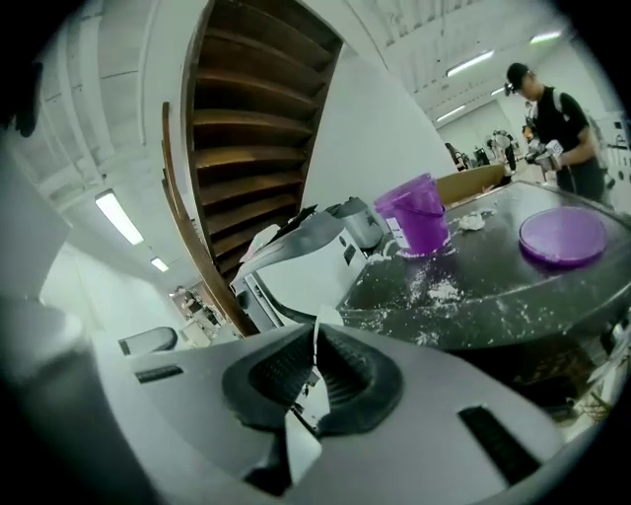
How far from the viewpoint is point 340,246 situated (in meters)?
0.62

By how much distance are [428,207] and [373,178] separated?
122.7cm

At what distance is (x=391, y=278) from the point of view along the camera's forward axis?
30.6 cm

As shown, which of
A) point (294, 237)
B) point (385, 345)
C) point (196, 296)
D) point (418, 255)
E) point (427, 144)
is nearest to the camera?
point (385, 345)

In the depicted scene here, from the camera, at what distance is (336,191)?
1565 mm

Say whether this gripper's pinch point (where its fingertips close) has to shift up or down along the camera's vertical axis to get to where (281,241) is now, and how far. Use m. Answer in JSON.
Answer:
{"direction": "up", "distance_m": 0.087}

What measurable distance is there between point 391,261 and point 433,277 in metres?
0.15

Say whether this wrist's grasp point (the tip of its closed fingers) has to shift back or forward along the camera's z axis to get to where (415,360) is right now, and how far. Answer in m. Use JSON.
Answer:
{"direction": "back", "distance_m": 0.056}

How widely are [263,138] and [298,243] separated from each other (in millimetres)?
1135

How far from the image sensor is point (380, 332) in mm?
193

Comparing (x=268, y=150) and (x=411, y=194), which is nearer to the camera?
(x=411, y=194)

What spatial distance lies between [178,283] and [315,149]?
4.56 metres

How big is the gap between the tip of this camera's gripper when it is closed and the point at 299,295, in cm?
45.1

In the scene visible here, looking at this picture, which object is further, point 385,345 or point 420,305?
point 420,305

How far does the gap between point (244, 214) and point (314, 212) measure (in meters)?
0.98

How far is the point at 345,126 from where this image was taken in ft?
3.87

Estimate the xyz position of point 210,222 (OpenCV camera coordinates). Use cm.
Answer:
(-89.6, -23.6, 110.6)

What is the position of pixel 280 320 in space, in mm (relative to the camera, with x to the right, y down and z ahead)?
(-154, 309, 610)

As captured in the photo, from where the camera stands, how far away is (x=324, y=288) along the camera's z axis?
52.1cm

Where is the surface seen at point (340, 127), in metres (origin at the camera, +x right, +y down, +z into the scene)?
(0.249, -1.203, 1.208)

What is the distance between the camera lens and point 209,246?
1.16 m

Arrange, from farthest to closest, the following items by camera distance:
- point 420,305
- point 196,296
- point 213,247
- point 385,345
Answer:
point 196,296 → point 213,247 → point 420,305 → point 385,345

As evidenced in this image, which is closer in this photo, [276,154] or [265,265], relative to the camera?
[265,265]

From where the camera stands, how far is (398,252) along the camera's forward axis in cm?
39.7

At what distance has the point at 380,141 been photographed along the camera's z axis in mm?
1097

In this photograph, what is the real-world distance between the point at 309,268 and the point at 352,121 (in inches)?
57.64

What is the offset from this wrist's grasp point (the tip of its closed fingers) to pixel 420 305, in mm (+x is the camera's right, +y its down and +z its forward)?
(170, 33, 87)
